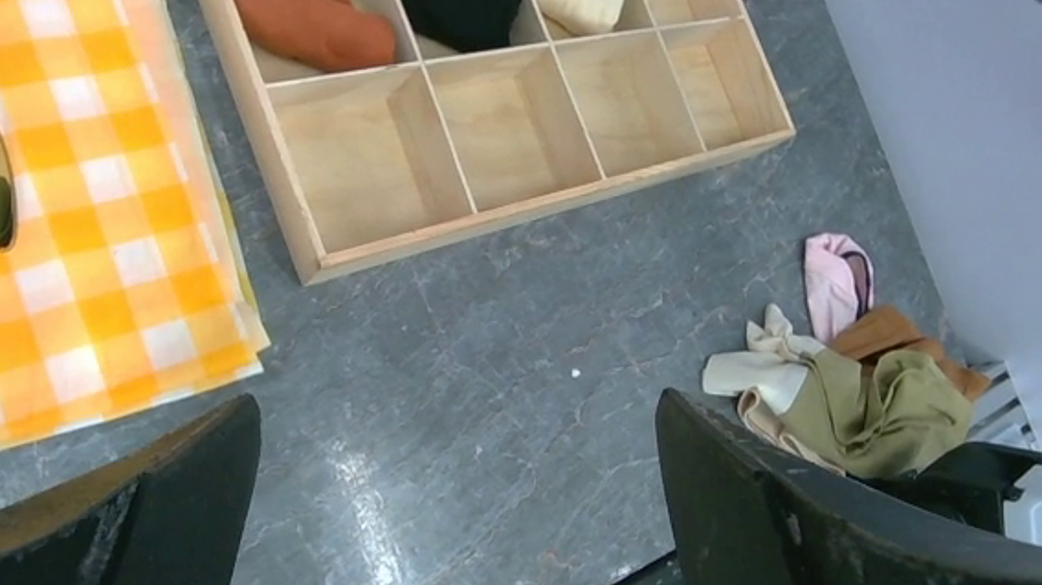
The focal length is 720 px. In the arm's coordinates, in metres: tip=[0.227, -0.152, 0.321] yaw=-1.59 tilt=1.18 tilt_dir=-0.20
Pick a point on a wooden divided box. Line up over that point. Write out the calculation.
Wooden divided box: pixel (437, 149)
Going straight down, the gripper lands at: (248, 475)
Gap right in the picture ≈ 0.101 m
Gap up in the picture ≈ 0.214 m
Picture right, in the arm's axes = (cos(yaw), sin(yaw)) = (cos(-1.59), sin(-1.59)) = (-0.019, -1.000)
Picture up, in the arm's axes = (-sin(yaw), cos(yaw)) = (1.000, -0.019)
Move = gap right * picture right + gap up * picture up = 0.101 * (-0.019, -1.000) + 0.214 * (1.000, -0.019) = (0.212, -0.105) m
New position = tip + move = (0.227, -0.152) + (0.212, -0.105) = (0.439, -0.257) m
Length of the move = sqrt(0.212^2 + (-0.105)^2) = 0.237 m
Already lined up (within 0.02 m)? 0.237 >= 0.02, so no
